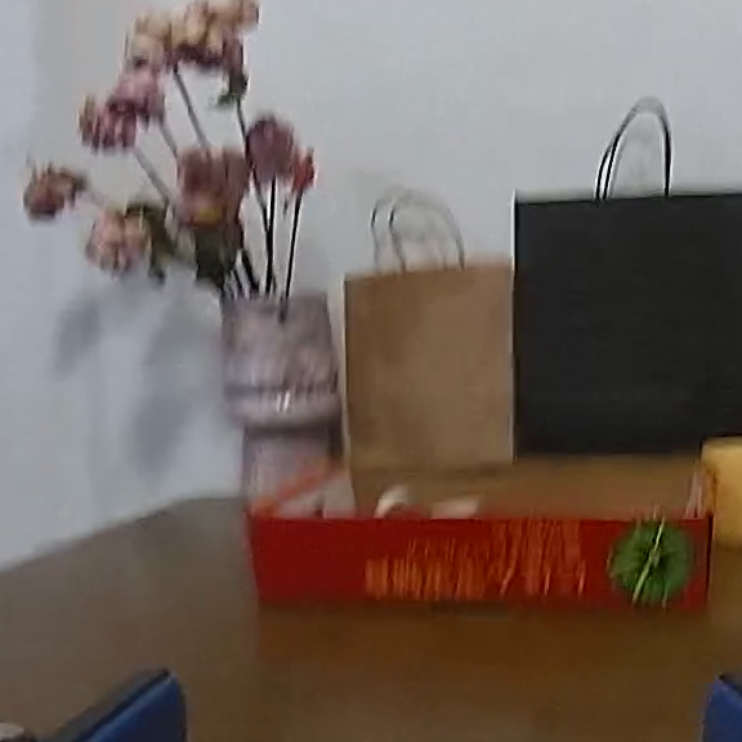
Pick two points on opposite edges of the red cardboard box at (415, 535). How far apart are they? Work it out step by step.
Real size ≈ 32.8 cm
Opposite edges: (249, 535), (709, 535)
Apparent size = 709 - 249 = 460 px
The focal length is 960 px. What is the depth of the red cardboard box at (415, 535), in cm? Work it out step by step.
Distance from the camera = focal length · real size / apparent size = 960 · 32.8 / 460 = 68.5 cm
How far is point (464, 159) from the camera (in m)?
1.09
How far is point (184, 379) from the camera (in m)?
1.23
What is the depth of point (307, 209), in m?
1.15
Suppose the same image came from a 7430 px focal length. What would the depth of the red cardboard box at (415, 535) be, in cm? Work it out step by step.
Distance from the camera = focal length · real size / apparent size = 7430 · 32.8 / 460 = 529.8 cm
